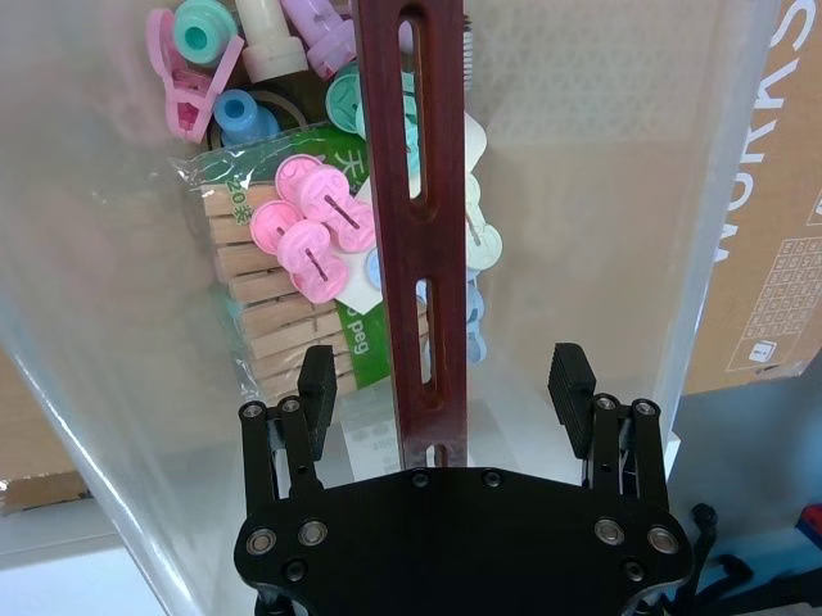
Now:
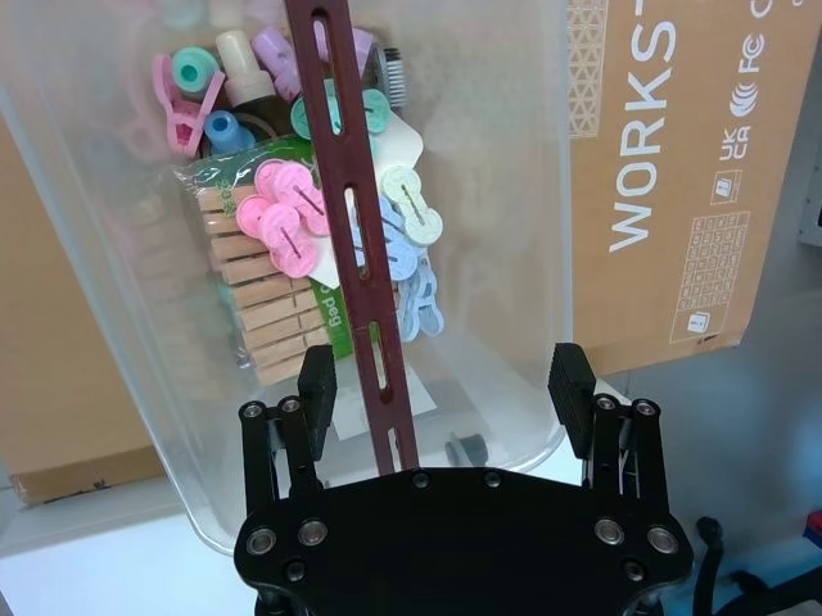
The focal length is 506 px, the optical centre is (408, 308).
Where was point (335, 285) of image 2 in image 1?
[366, 308]
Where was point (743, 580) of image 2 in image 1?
[728, 563]
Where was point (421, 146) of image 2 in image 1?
[484, 144]
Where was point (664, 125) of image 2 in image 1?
[774, 129]
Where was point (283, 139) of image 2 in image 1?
[313, 127]
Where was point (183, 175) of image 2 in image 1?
[185, 170]
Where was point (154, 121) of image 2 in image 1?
[150, 97]
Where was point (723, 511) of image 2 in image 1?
[721, 499]
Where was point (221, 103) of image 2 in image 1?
[237, 79]
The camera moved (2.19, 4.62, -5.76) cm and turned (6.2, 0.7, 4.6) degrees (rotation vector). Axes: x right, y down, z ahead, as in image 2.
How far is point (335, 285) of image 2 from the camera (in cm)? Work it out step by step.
Match in image 1: (366, 308)
Lens distortion: small
Corrected for the turn = (366, 308) rotated by (-6.2, -0.7, -4.6) degrees = (362, 367)
Shift in y = 367 - 285 = 82 px
Pixels from centre = 367 - 308 = 59 px
Depth = (focal length × move down - pixels from centre × move ahead) / shift = (506 × 4.62 - 59 × (-5.76)) / 82 = (2337.72 - (-339.84)) / 82 = 2677.56 / 82 = 32.7 cm
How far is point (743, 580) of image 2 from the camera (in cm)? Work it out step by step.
Match in image 1: (728, 563)
Lens distortion: small
Corrected for the turn = (728, 563) rotated by (-6.2, -0.7, -4.6) degrees = (761, 605)
Shift in y = 605 - 580 = 25 px
Pixels from centre = 605 - 308 = 297 px
Depth = (focal length × move down - pixels from centre × move ahead) / shift = (506 × 4.62 - 297 × (-5.76)) / 25 = (2337.72 - (-1710.72)) / 25 = 4048.44 / 25 = 161.9 cm
